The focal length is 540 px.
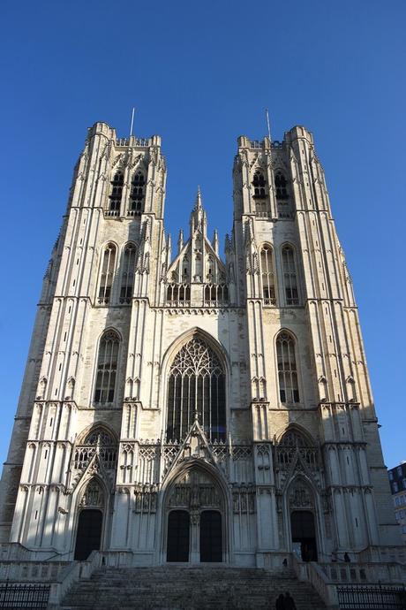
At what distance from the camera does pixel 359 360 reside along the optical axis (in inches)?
1217

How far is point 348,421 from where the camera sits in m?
27.0

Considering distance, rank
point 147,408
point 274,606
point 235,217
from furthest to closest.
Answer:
point 235,217, point 147,408, point 274,606

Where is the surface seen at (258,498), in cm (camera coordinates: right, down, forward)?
(256, 897, 2505)

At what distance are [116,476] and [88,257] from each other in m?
13.4

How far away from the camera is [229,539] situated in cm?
2477

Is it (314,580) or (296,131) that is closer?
(314,580)

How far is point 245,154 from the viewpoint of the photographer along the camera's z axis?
39.0m

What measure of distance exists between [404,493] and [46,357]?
41974 millimetres

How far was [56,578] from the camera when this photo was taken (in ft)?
60.8

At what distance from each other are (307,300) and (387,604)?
17618 mm

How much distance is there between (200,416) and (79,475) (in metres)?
6.79

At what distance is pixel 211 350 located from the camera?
3100 centimetres

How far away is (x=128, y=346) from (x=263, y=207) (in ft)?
46.6

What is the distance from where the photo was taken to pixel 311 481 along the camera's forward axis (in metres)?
26.1

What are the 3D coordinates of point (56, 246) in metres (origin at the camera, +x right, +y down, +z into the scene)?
(-9.62, -3.84, 35.25)

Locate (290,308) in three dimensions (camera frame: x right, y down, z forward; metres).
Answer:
(5.24, 0.18, 32.12)

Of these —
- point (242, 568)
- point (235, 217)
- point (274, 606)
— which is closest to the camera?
point (274, 606)

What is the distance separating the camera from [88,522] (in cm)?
2566

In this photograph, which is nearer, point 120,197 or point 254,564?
point 254,564

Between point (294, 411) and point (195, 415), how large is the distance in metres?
5.24

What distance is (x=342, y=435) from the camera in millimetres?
26547

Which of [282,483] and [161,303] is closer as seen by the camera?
[282,483]
